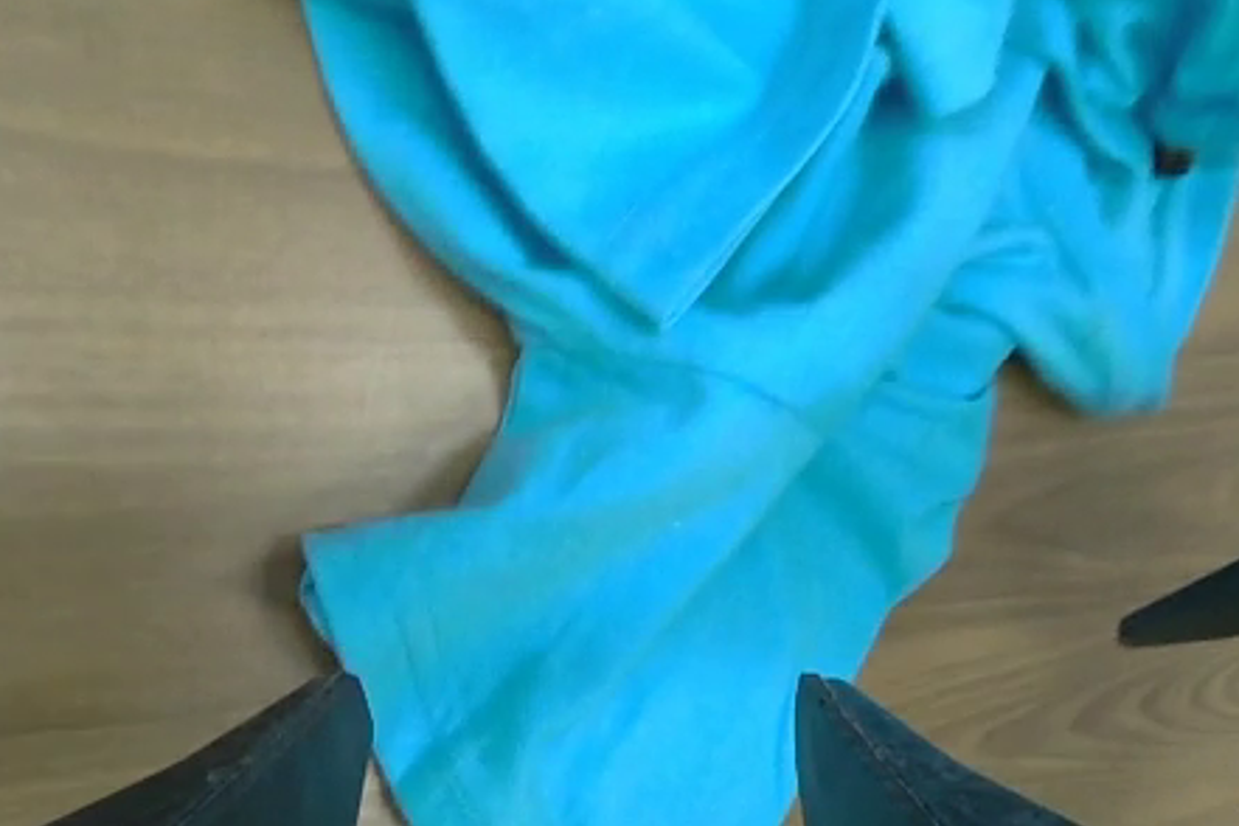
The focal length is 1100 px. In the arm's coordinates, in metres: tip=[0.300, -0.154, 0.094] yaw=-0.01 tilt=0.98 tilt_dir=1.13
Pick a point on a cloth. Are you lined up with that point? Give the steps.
Cloth: pixel (779, 161)
Going straight down, the gripper lands at: (381, 650)
Gap right in the picture ≈ 0.078 m
Gap up in the picture ≈ 0.101 m
Picture right, in the arm's axes = (cos(yaw), sin(yaw)) = (cos(-0.01), sin(-0.01)) = (1.000, -0.010)
Picture up, in the arm's axes = (-sin(yaw), cos(yaw)) = (0.010, 1.000)
Move = gap right · picture right + gap up · picture up = 0.078 · (1.000, -0.010) + 0.101 · (0.010, 1.000) = (0.079, 0.100) m
Goal = tip + move = (0.300, -0.154) + (0.079, 0.100) = (0.379, -0.054) m
Distance to move = √(0.079² + 0.100²) = 0.127 m
Lined up (within 0.02 m)? 0.127 ≥ 0.02, so no
